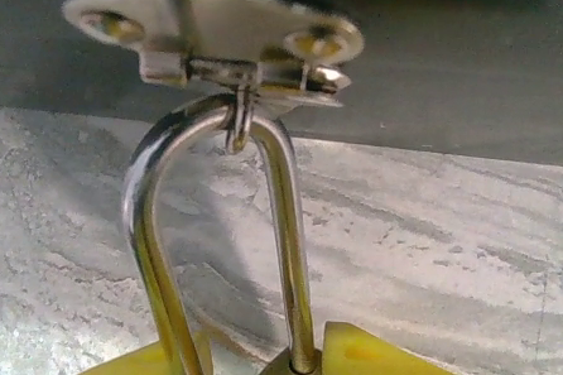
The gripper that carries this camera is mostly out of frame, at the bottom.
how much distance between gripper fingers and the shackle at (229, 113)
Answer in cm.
It measures 5.1 centimeters.
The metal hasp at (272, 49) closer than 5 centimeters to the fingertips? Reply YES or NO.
NO
